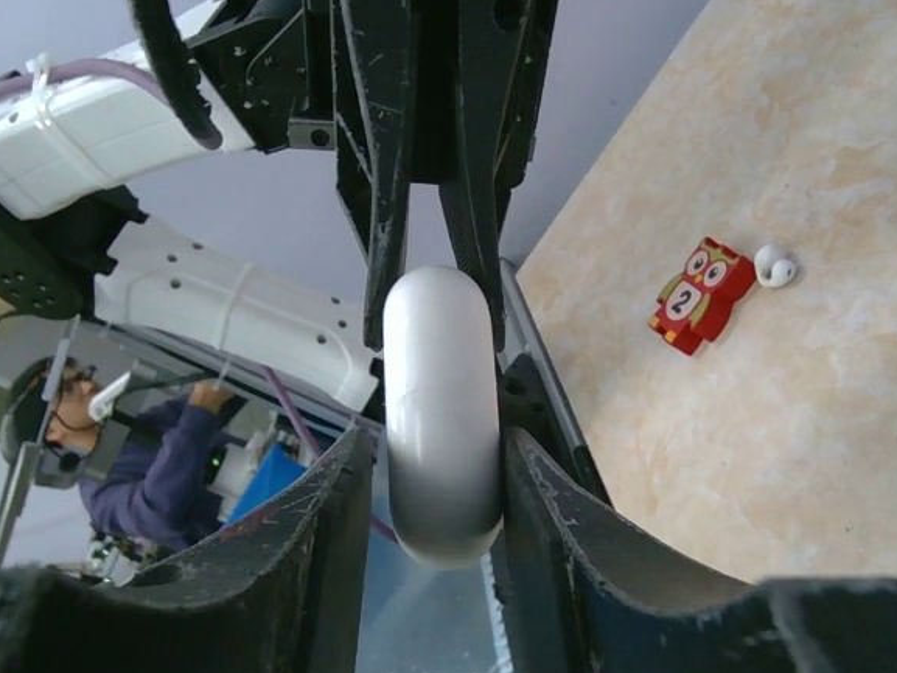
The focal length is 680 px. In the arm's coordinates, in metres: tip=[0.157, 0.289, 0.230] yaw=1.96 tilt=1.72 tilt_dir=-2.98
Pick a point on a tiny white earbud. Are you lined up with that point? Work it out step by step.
Tiny white earbud: at (773, 266)
Going straight down, the gripper lands: right of the picture
Gap right in the picture ≈ 0.043 m (as if seen from straight overhead; perspective puts the point's pixel left of the landing spot)
Gap up in the picture ≈ 0.237 m
Picture right, in the arm's axes = (cos(yaw), sin(yaw)) = (cos(1.96), sin(1.96)) = (-0.379, 0.925)
Picture up, in the arm's axes = (-sin(yaw), cos(yaw)) = (-0.925, -0.379)
Move = gap right * picture right + gap up * picture up = 0.043 * (-0.379, 0.925) + 0.237 * (-0.925, -0.379) = (-0.236, -0.050) m
Goal = tip + move = (0.157, 0.289) + (-0.236, -0.050) = (-0.079, 0.239) m
Length of the move = sqrt((-0.236)^2 + (-0.050)^2) = 0.241 m
Lined up (within 0.02 m)? 0.241 >= 0.02, so no
